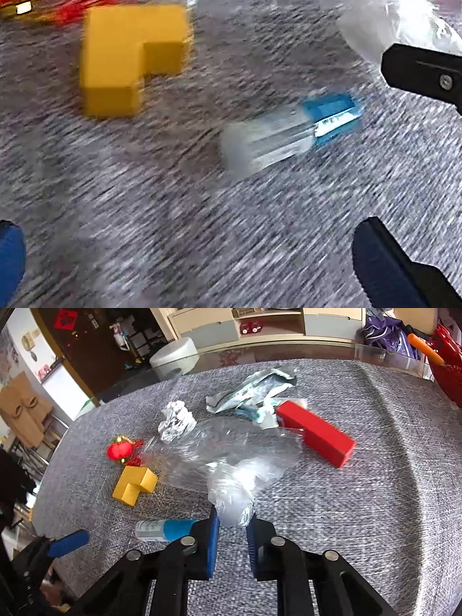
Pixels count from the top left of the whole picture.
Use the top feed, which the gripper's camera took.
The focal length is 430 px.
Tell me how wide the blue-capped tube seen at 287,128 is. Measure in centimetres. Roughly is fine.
2 cm, roughly.

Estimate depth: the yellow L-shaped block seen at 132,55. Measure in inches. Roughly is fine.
Roughly 6 in from the viewpoint.

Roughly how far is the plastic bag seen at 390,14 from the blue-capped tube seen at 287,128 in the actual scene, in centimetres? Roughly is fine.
The distance is about 7 cm.

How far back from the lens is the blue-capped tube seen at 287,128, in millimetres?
It's roughly 147 mm from the lens.

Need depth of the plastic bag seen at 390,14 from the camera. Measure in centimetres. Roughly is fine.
Somewhere near 16 cm.

